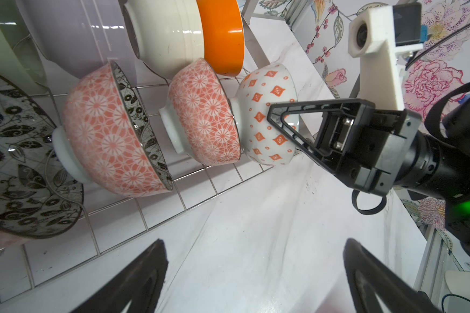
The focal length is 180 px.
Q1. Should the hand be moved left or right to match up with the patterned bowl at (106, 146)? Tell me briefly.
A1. The patterned bowl at (106, 146)? left.

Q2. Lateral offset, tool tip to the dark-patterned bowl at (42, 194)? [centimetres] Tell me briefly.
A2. 18.4 cm left.

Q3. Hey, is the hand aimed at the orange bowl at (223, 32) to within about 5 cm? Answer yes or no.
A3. no

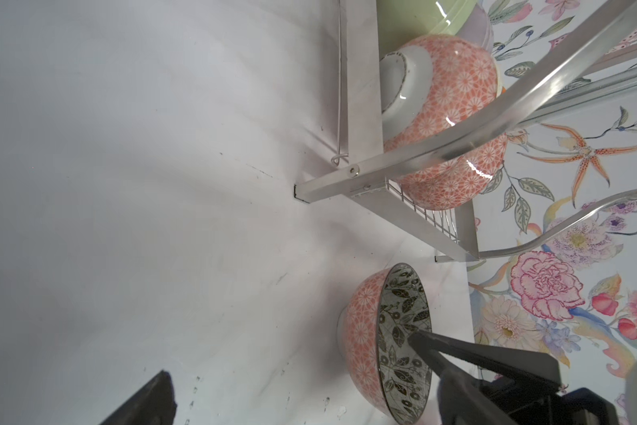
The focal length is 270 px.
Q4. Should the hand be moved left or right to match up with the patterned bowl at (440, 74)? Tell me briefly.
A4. The patterned bowl at (440, 74)? right.

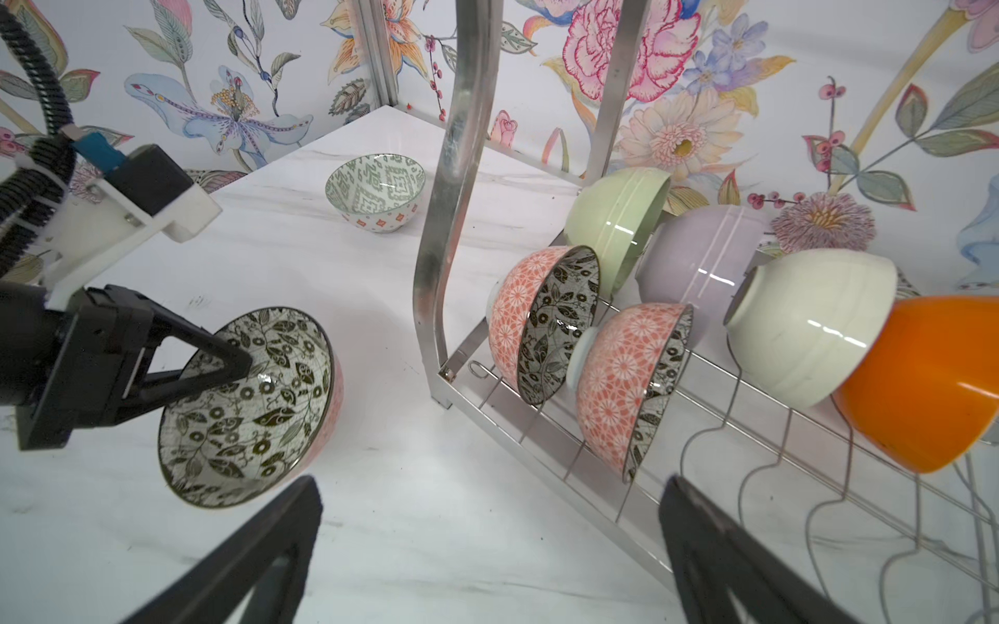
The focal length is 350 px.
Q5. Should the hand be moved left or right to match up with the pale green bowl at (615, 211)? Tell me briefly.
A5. The pale green bowl at (615, 211)? right.

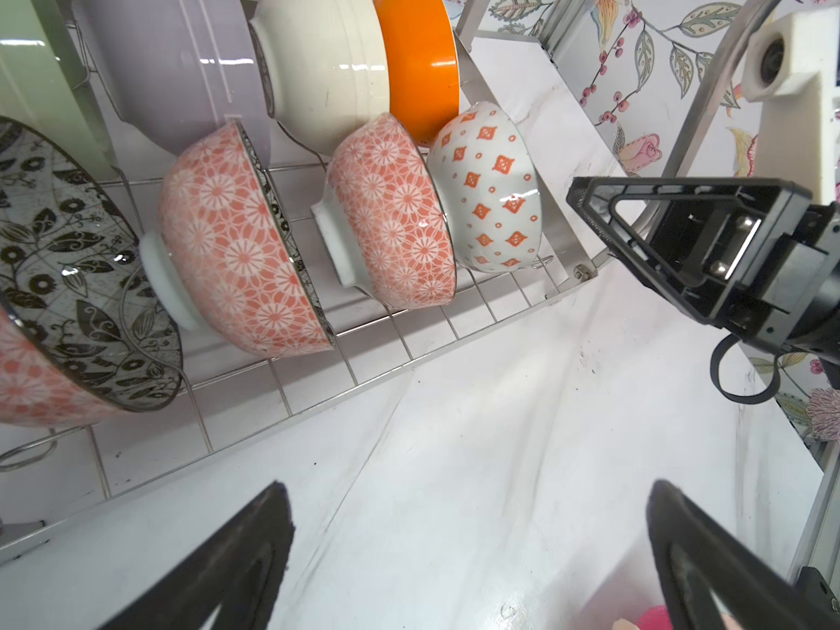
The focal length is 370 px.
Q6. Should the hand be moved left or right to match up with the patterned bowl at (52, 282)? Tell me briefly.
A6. The patterned bowl at (52, 282)? left.

